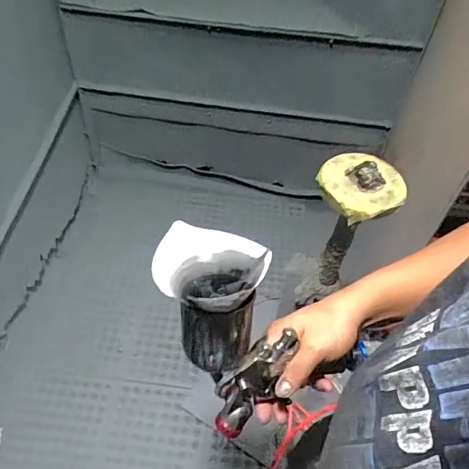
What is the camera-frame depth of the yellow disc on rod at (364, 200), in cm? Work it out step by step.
Opposite edges: (404, 180), (319, 281)
Physical size across the view ≈ 25.9 cm
Size in the image = √((404 - 319)² + (281 - 180)²) = 132 px
Focal length ≈ 430 px
Distance from the camera = focal length · physical size / size in the image = 430 · 25.9 / 132 = 84.4 cm
